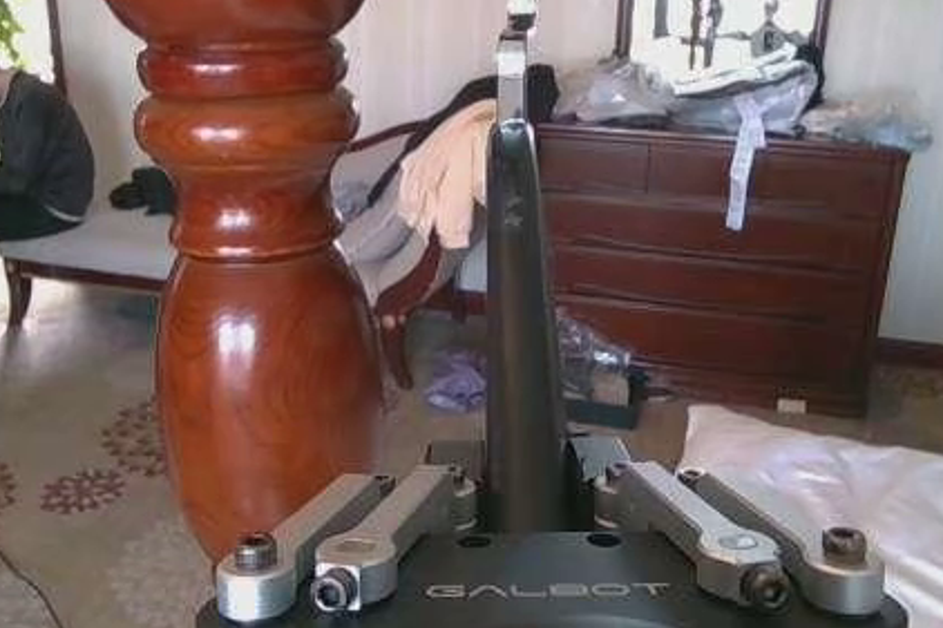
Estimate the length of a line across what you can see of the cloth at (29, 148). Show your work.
Physical size ≈ 41.3 cm
Edge pixels: (13, 196), (50, 86)
Size in pixels = √((50 - 13)² + (196 - 86)²) = 116 px
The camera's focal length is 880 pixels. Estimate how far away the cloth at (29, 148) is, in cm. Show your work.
Depth = focal length × physical size / size in pixels = 880 × 41.3 / 116 = 313.3 cm
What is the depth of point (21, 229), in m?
3.206
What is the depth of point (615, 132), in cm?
283.7
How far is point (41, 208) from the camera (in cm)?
320.2
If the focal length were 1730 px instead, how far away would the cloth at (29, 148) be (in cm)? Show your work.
Depth = focal length × physical size / size in pixels = 1730 × 41.3 / 116 = 615.9 cm
